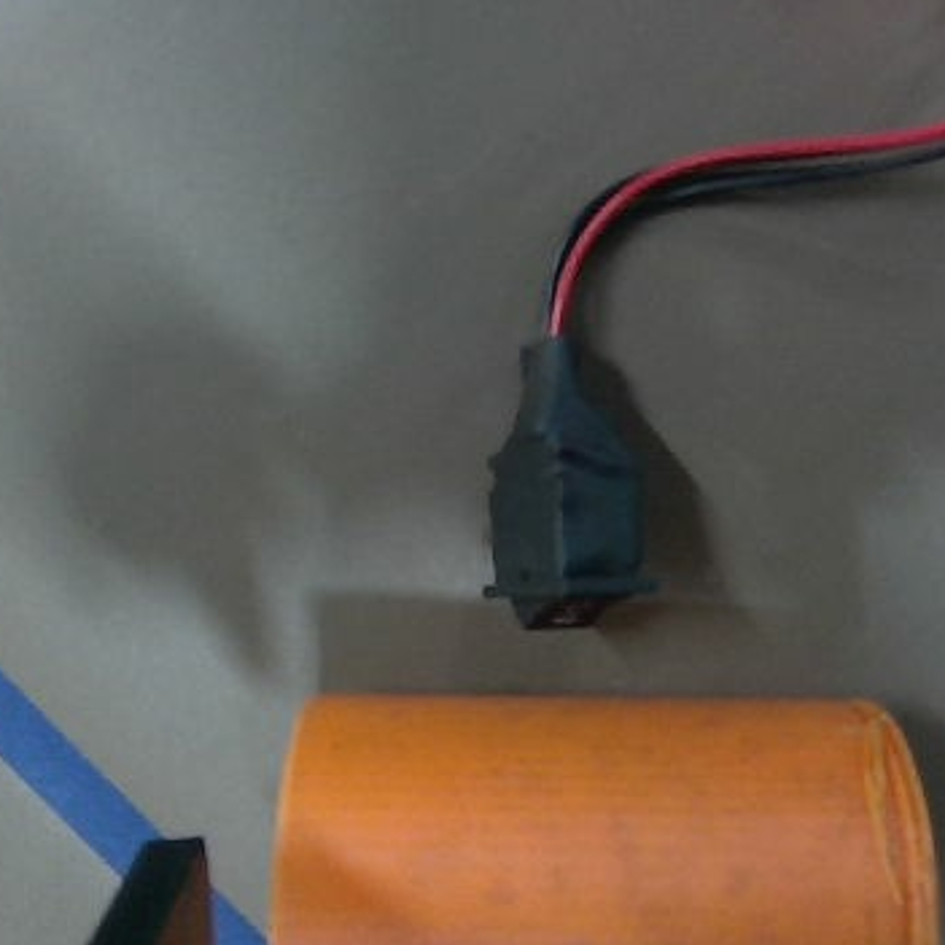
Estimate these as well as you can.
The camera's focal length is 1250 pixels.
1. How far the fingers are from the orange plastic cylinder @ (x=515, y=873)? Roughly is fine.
approximately 1 centimetre
